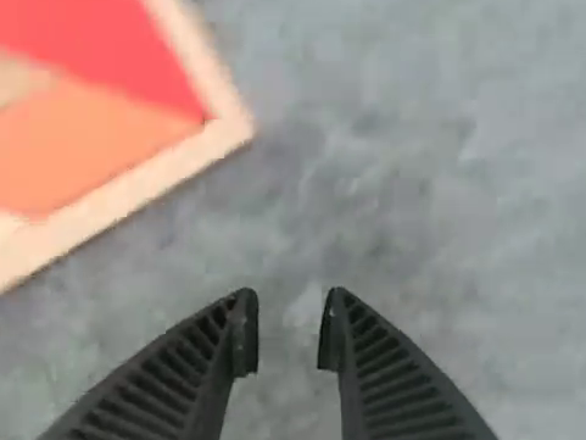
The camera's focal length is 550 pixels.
depth reading for the spot at column 161, row 74: 14.6cm
depth reading for the spot at column 459, row 278: 19.0cm
depth reading for the spot at column 204, row 196: 15.5cm
depth reading for the spot at column 71, row 269: 13.9cm
depth reading for the spot at column 148, row 65: 14.5cm
depth reading for the spot at column 158, row 246: 14.9cm
